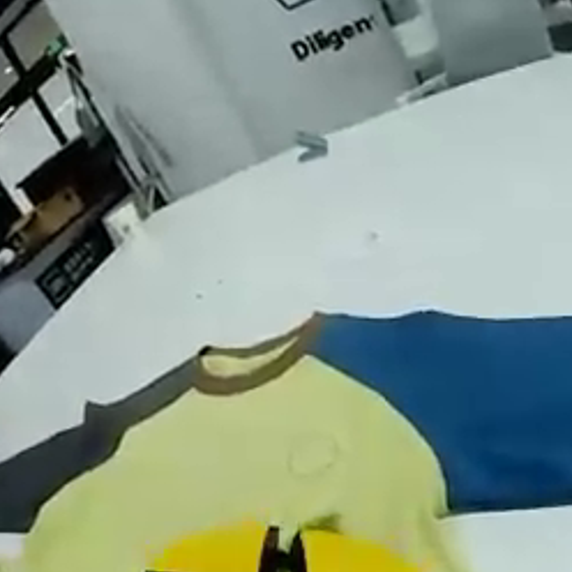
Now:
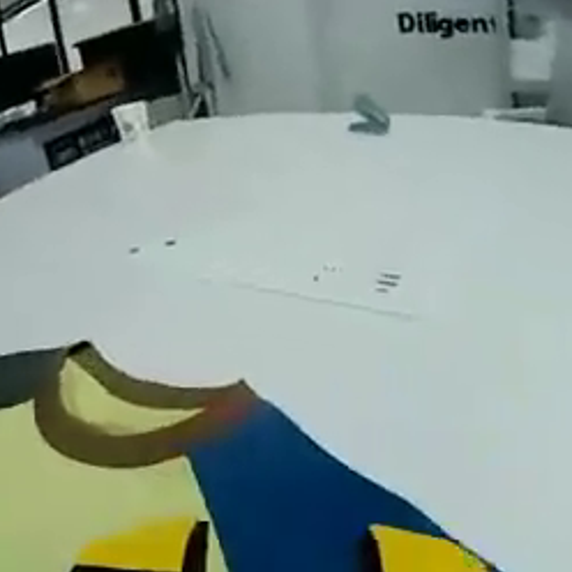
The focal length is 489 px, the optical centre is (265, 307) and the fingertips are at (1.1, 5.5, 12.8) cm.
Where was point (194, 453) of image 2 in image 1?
[311, 349]
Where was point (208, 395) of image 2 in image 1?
[298, 330]
